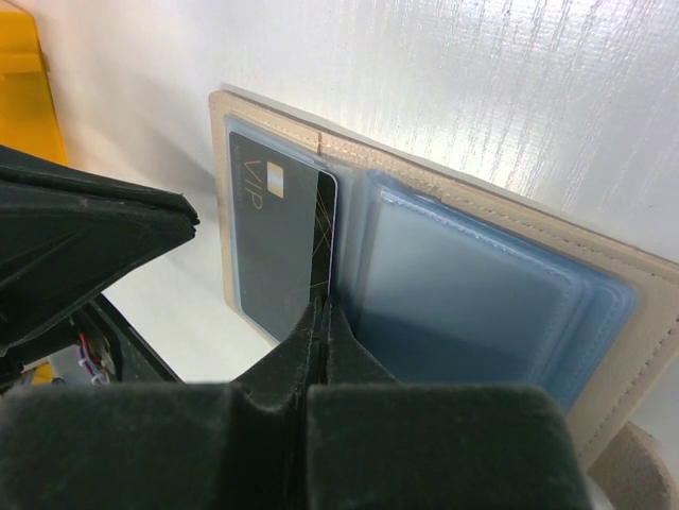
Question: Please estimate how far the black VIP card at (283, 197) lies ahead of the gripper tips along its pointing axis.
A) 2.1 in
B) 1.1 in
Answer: B

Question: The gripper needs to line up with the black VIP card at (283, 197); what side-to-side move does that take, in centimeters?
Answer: 1.4 cm left.

